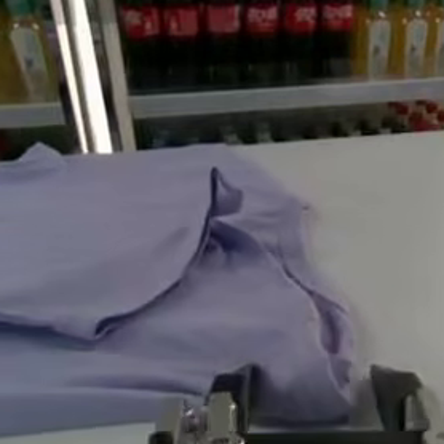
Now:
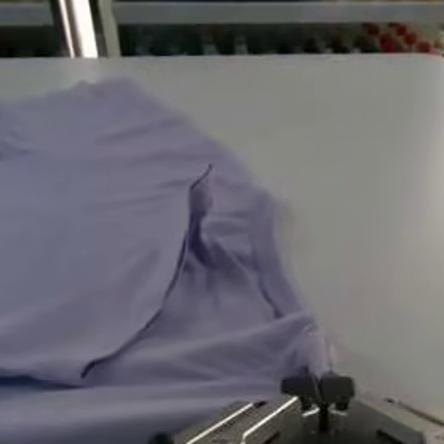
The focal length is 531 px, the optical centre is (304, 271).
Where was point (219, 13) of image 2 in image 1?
[241, 101]
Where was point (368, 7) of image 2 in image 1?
[395, 85]
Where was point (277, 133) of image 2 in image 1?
[351, 239]
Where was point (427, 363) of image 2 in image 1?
out of view
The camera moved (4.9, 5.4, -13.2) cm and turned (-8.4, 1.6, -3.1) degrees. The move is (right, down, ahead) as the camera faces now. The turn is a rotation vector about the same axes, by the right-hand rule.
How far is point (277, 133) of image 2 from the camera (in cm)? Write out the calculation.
Match in image 1: (351, 239)
Lens distortion: small
Without the rotation = (351, 239) rotated by (8.4, -1.6, 3.1) degrees = (341, 162)
Disparity in x = 341 − 277 = 64 px
Pixels from centre = 341 − 304 = 37 px
Depth = (focal length × move right − pixels from centre × move ahead) / disparity = (531 × 4.9 − 37 × (-13.2)) / 64 = (2601.9 − (-488.4)) / 64 = 3090.3 / 64 = 48.3 cm
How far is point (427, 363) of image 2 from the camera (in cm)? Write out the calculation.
Match in image 1: out of view, so can't triangulate
Estimated depth ≈ 28.1 cm
